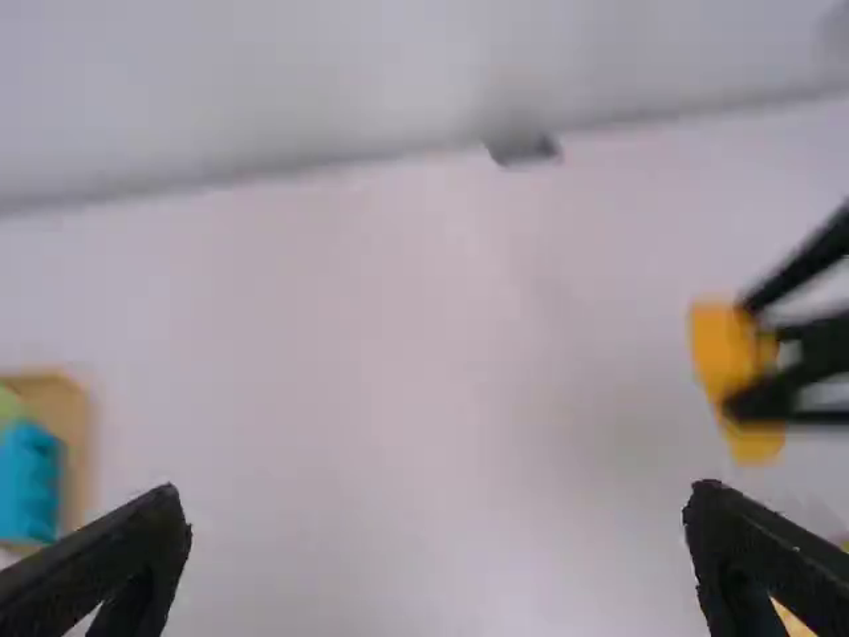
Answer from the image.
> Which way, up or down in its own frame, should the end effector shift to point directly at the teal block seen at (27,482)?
down
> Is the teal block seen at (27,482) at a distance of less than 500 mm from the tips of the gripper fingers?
yep
